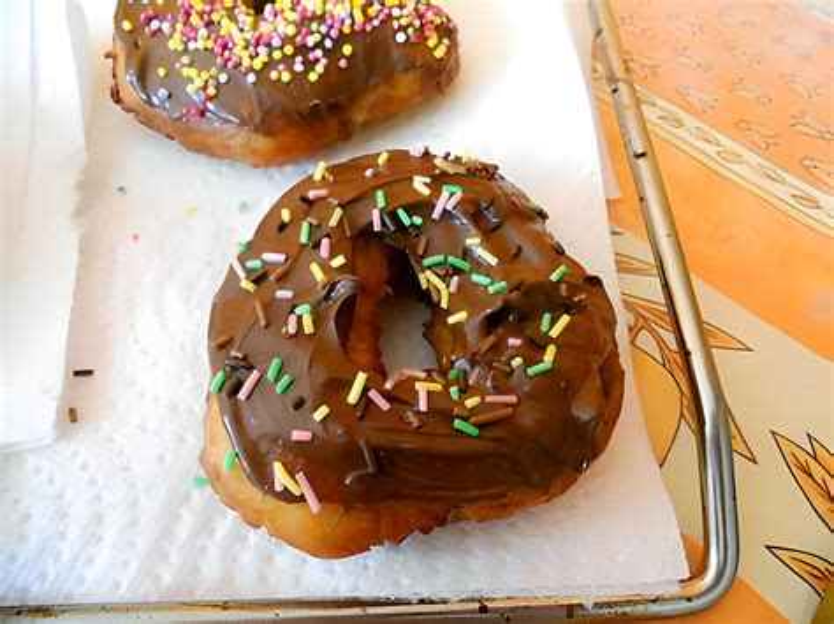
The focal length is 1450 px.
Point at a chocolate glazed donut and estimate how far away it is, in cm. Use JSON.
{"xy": [407, 420], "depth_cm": 29.6}
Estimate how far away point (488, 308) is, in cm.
31.2
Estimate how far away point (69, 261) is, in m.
0.34
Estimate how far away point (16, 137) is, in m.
0.36
